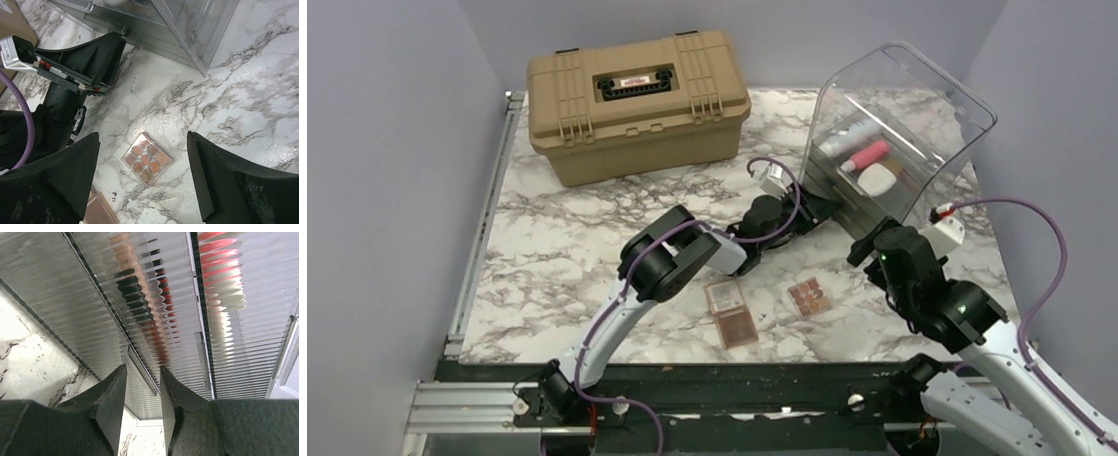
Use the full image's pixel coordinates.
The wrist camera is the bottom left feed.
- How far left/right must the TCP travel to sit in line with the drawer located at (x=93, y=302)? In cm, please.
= left 2.9
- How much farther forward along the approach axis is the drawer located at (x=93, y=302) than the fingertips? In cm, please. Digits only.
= 1.3
